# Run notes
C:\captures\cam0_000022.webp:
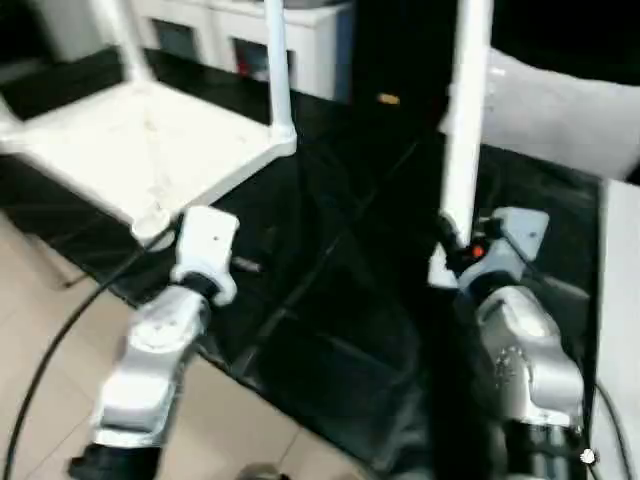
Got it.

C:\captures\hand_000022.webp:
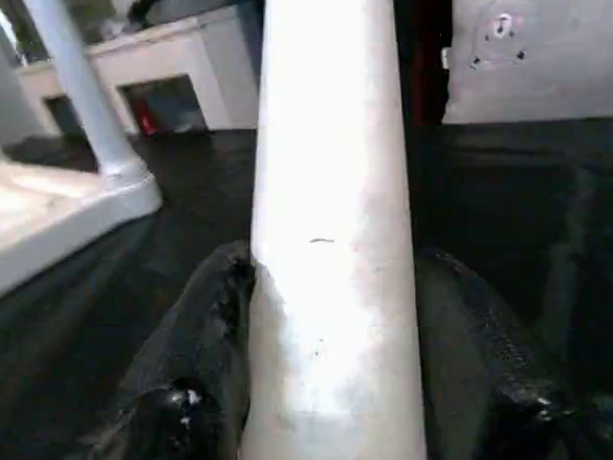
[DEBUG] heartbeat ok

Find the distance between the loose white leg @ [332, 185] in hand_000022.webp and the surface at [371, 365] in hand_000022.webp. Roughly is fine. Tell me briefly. About 4 centimeters apart.
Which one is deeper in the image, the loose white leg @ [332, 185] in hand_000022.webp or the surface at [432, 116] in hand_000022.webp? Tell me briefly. Farther: the surface at [432, 116] in hand_000022.webp
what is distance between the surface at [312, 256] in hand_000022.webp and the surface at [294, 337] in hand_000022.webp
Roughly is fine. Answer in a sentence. I'd say 2 centimeters.
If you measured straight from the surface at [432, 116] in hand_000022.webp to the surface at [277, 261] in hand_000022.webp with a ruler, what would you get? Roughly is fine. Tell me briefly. Just about 71 centimeters.
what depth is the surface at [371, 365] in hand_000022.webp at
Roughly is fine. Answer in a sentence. It's roughly 9 centimeters from the lens.
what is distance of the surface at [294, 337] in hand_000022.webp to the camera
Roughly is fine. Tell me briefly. 9 centimeters or so.
